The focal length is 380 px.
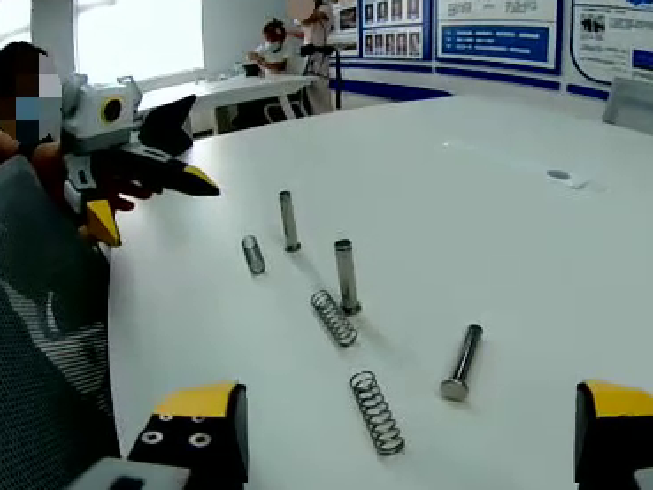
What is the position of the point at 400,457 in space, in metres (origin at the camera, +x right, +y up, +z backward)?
(0.032, -0.111, -0.169)

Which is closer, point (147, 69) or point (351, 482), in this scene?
point (351, 482)

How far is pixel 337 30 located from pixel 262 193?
421.3 cm

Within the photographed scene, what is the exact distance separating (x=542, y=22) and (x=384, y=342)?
2477 mm

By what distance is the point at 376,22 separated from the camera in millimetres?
3261

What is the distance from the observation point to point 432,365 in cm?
22.0

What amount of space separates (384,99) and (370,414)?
3.775m

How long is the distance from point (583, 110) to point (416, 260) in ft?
7.338

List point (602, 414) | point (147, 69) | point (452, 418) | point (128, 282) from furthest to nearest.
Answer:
1. point (147, 69)
2. point (128, 282)
3. point (452, 418)
4. point (602, 414)

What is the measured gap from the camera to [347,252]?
0.249 m

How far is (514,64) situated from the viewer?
2.104m

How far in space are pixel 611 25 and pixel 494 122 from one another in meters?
1.591

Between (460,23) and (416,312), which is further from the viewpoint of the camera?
(460,23)

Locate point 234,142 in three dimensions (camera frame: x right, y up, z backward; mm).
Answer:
(-213, 222, -799)

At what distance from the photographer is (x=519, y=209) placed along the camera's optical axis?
15.31 inches

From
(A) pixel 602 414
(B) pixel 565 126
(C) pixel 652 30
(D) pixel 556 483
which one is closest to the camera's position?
(A) pixel 602 414

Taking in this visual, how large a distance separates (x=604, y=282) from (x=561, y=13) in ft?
7.538

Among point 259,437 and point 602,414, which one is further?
point 259,437

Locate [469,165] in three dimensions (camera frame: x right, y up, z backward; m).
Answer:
(0.217, 0.122, -0.532)

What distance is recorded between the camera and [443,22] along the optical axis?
251.3cm

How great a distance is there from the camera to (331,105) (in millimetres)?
2812

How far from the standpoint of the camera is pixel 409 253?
337 millimetres

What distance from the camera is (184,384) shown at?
0.227 m
